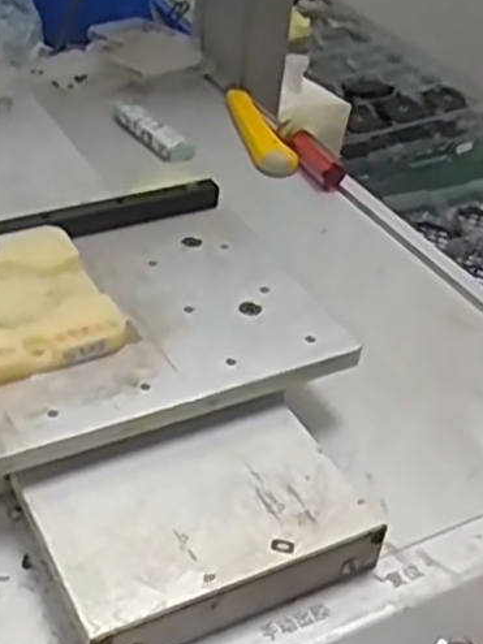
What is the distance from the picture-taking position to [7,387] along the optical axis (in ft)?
1.14

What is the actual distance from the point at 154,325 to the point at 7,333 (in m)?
0.07

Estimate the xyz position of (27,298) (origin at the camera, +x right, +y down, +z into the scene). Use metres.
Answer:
(-0.094, -0.010, 0.388)

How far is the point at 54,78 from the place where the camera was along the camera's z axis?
2.237 ft

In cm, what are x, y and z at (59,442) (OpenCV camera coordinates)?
(-6.9, 4.6, 33.0)

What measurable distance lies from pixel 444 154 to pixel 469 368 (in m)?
0.54

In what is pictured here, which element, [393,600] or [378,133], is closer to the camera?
[393,600]

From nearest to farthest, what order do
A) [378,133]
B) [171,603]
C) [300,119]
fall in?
[171,603] < [300,119] < [378,133]

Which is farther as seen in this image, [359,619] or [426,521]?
[426,521]

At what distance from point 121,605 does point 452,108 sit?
2.491 ft

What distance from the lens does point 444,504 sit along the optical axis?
0.37m

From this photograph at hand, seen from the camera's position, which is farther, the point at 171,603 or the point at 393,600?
the point at 393,600

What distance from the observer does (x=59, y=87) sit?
674mm

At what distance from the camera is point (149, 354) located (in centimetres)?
37.2

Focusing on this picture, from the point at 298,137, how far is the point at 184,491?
32.1 centimetres

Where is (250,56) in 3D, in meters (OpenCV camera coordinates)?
(0.006, -0.198, 0.676)

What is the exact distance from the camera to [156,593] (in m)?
0.30

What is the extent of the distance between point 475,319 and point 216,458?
0.19 meters

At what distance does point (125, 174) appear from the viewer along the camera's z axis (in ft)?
1.98

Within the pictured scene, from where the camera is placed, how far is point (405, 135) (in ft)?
3.06

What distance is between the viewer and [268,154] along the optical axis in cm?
59.1

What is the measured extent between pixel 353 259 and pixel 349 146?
39.3 centimetres

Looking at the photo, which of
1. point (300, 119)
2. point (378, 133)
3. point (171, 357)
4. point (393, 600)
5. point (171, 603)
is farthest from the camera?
point (378, 133)
